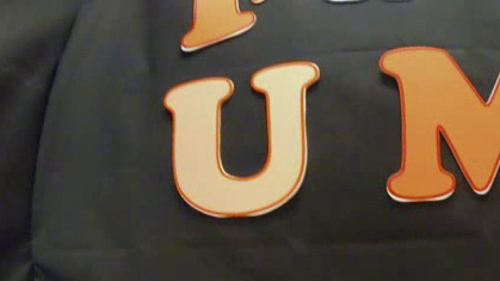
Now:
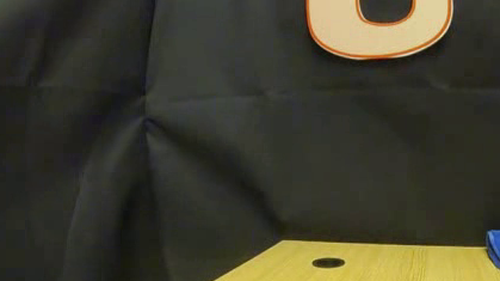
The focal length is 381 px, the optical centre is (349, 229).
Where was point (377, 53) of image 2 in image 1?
[237, 210]
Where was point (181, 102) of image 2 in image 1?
[65, 248]
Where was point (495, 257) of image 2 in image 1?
out of view
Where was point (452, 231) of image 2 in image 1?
out of view
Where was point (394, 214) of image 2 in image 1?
out of view
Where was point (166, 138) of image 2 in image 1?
out of view
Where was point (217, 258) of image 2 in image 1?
out of view
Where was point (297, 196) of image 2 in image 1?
out of view
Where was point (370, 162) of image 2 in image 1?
out of view
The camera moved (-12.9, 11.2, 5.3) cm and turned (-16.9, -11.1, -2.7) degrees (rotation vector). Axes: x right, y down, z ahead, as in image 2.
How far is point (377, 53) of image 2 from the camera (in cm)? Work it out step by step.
Same point in image 1: (237, 210)
Lens distortion: too large to triangulate
Depth ≈ 66.7 cm
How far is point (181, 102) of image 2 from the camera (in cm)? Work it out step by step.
Same point in image 1: (65, 248)
Lens distortion: too large to triangulate
Depth ≈ 71.1 cm
